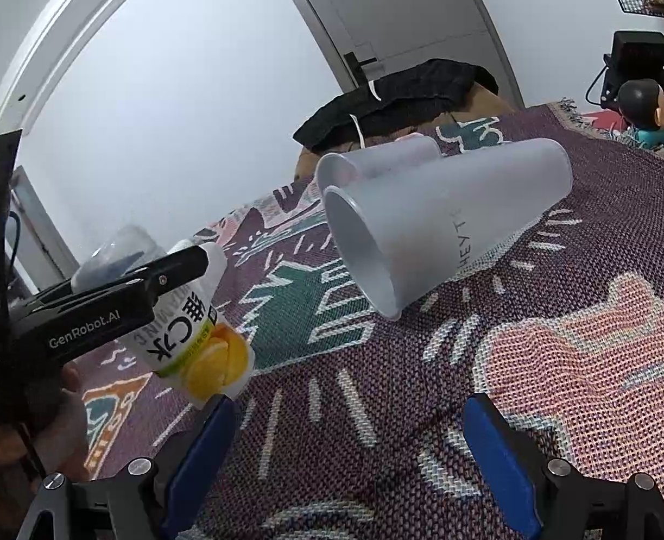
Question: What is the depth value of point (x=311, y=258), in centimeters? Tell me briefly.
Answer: The camera sees point (x=311, y=258) at a depth of 34.3 cm.

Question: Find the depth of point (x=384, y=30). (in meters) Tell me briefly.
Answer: The depth of point (x=384, y=30) is 1.345 m.

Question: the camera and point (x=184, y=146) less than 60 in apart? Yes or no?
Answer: No

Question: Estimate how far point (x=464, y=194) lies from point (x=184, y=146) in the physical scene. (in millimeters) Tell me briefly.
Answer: The estimated distance from point (x=464, y=194) to point (x=184, y=146) is 2038 mm.

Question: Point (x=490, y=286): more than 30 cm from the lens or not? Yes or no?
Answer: No

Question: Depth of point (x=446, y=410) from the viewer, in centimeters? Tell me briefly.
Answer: The range from the camera to point (x=446, y=410) is 12.6 cm.

